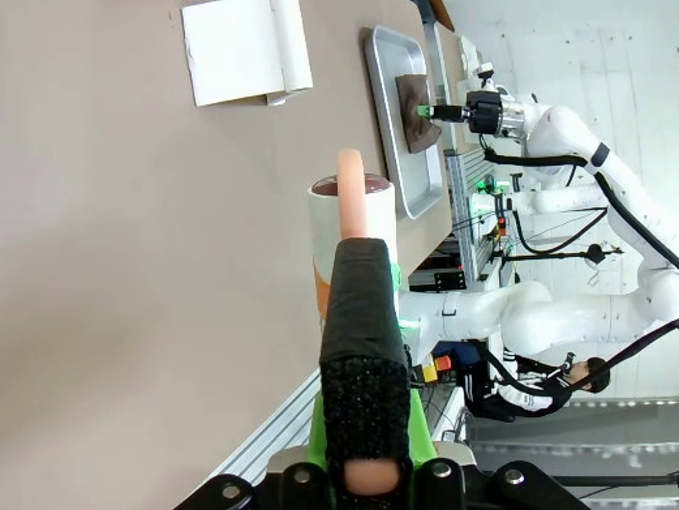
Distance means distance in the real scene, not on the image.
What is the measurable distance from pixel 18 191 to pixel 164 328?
0.17m

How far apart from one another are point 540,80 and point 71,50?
3.56 m

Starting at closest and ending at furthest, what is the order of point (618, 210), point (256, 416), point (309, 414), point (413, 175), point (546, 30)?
point (256, 416) < point (309, 414) < point (618, 210) < point (413, 175) < point (546, 30)

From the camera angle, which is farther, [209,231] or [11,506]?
[209,231]

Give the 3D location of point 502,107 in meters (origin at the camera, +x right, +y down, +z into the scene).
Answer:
(0.338, -0.306, 0.913)

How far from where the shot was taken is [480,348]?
234.8cm

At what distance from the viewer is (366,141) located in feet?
2.48

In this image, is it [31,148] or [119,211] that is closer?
[31,148]

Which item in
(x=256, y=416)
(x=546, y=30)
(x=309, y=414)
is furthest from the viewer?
(x=546, y=30)

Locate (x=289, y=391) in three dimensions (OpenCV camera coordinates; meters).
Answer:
(-0.058, 0.161, 0.538)

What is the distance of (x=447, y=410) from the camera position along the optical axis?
51.16 inches

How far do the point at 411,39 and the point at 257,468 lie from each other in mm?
867

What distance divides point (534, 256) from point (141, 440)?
2.35 m

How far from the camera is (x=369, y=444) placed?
94mm

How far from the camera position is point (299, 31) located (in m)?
0.41

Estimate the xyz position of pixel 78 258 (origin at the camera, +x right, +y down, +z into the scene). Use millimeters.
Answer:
(-189, 2, 308)

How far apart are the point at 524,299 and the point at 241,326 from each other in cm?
74.9

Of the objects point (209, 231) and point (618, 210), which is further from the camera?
point (618, 210)

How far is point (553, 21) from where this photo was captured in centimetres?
300.1

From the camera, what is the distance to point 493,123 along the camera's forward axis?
3.025 ft

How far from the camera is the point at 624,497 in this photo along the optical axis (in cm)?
260.2

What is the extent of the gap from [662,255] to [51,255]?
0.93 meters

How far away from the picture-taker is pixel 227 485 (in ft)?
0.30
